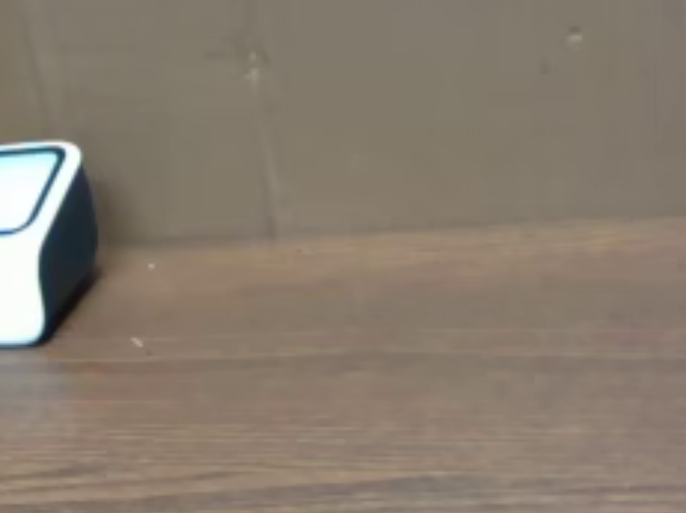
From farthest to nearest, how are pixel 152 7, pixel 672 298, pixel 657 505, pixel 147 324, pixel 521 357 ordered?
pixel 152 7 > pixel 147 324 > pixel 672 298 > pixel 521 357 > pixel 657 505

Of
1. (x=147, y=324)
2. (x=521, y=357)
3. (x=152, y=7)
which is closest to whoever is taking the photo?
(x=521, y=357)

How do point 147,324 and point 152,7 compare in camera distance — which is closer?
point 147,324

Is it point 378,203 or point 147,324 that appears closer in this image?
point 147,324

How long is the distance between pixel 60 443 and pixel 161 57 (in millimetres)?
280

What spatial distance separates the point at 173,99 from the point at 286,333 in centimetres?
19.8

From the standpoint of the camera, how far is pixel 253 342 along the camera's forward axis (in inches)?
20.95

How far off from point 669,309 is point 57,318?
0.348 metres

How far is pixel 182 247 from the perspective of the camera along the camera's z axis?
66.5 centimetres

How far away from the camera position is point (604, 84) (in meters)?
0.595

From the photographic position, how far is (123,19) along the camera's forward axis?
61.9 centimetres

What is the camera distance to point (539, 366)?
0.481 metres

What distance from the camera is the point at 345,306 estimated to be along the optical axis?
1.829ft

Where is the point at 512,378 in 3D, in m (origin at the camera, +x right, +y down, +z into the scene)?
(0.078, 0.058, 0.473)

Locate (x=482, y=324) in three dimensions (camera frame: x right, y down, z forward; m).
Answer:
(0.071, 0.036, 0.524)

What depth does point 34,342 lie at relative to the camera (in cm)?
55.5

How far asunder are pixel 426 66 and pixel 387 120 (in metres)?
0.041

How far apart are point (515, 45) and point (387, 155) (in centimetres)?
10.2

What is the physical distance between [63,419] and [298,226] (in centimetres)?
24.1

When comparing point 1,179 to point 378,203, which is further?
point 378,203

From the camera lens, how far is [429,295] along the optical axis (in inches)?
22.12

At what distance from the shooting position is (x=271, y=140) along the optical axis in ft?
2.103

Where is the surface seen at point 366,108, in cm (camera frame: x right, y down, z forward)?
(1.3, -9.4, 62.1)
